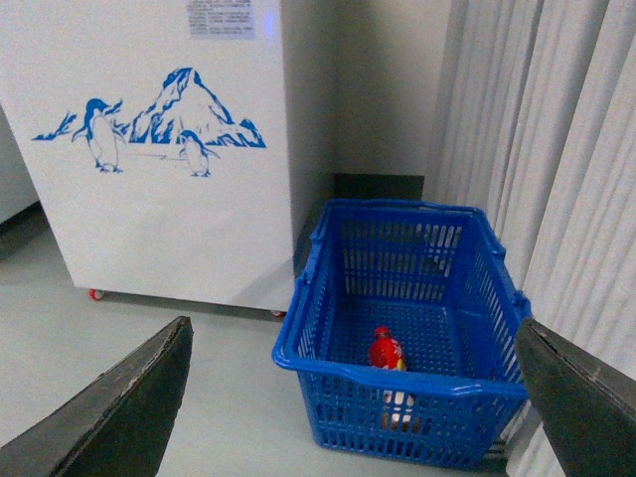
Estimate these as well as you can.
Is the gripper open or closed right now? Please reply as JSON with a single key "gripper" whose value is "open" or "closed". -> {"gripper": "open"}
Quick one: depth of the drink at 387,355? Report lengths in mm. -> 733
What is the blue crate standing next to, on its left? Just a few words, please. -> a white cabinet with penguin drawings
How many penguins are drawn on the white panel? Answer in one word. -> Two
